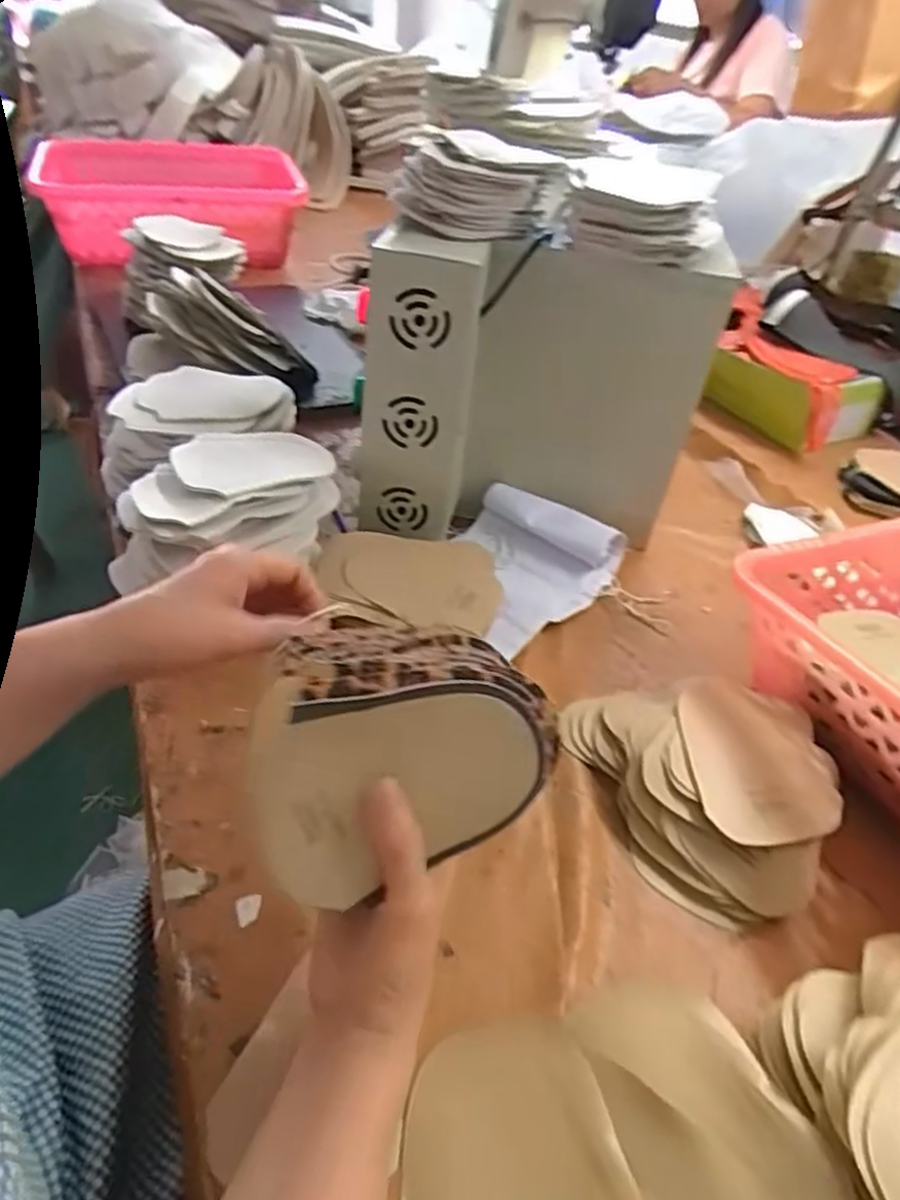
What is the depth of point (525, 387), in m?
0.629
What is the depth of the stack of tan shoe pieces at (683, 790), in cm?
56.1
